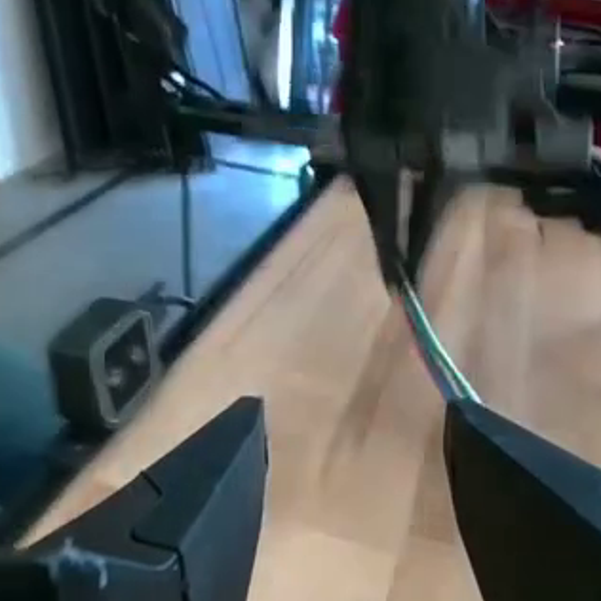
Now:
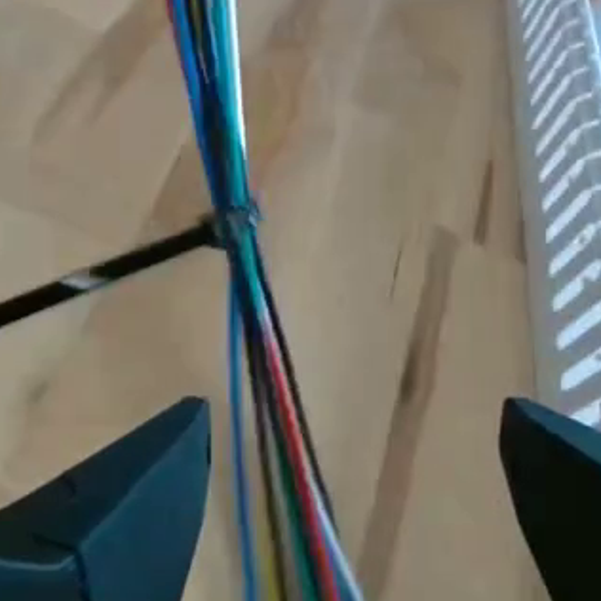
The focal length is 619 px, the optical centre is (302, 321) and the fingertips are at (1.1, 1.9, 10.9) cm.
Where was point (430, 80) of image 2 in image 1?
[586, 400]
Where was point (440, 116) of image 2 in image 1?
[600, 426]
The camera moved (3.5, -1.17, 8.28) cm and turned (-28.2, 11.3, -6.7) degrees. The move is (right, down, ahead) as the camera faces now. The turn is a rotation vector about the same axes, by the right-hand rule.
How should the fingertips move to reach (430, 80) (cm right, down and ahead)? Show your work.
Same point in image 1: (586, 400)
Lens distortion: small
Without the rotation = (586, 400) rotated by (28.2, -11.3, 6.7) degrees = (464, 116)
Shift in y = 116 - 80 = 36 px
Pixels from centre = 116 - 321 = -205 px
Depth = (focal length × move down - pixels from centre × move ahead) / shift = (619 × (-1.17) - (-205) × 8.28) / 36 = (-724.23 - (-1697.4)) / 36 = 973.17 / 36 = 27.0 cm
Right of the camera = (x - centre x) × depth / focal length = (430 - 302) × 27.0 / 619 = 5.6 cm
Down from the camera = (y - centre y) × depth / focal length = (80 - 321) × 27.0 / 619 = -10.5 cm
Offset = (right, down, depth) - fingertips = (5.6, -10.5, 27.0) - (1.1, 1.9, 10.9) = (4.5, -12.4, 16.1) cm
Between the fingers? no
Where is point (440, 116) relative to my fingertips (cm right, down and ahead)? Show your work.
Same point in image 1: (600, 426)
Lens distortion: small, but the shift is too small to rely on once the turn is undone
Depth ≈ 25.2 cm
Right of the camera = (x - centre x) × depth / focal length = (440 - 302) × 25.2 / 619 = 5.6 cm
Down from the camera = (y - centre y) × depth / focal length = (116 - 321) × 25.2 / 619 = -8.3 cm
Offset = (right, down, depth) - fingertips = (5.6, -8.3, 25.2) - (1.1, 1.9, 10.9) = (4.5, -10.2, 14.3) cm
Between the fingers? no
